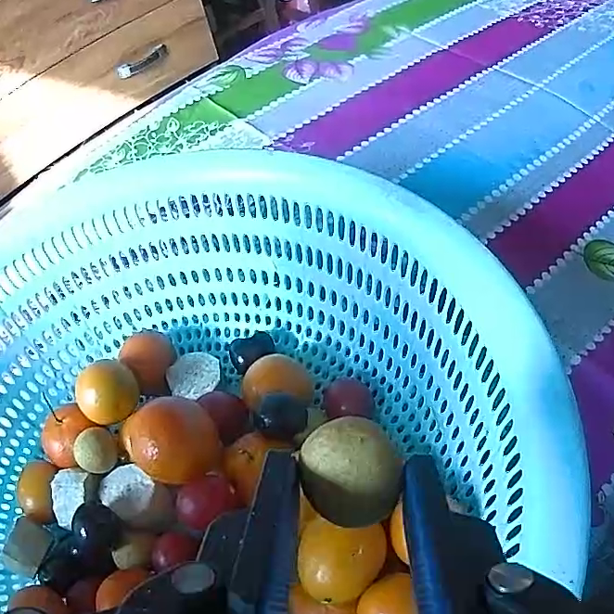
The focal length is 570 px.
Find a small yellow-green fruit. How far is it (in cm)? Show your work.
Position in the image: (351, 468)
Endpoints: (342, 416), (361, 528)
Apparent size = sqrt((361 - 342)**2 + (528 - 416)**2) = 114 px
True size ~ 2.4 cm
Distance = focal length * true size / apparent size = 570 * 2.4 / 114 = 12.0 cm
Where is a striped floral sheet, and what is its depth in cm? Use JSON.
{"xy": [536, 99], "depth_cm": 47.0}
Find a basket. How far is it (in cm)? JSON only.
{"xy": [398, 285], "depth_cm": 26.9}
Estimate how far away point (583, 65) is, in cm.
50.1
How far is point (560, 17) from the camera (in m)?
0.566
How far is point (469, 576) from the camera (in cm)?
7.8
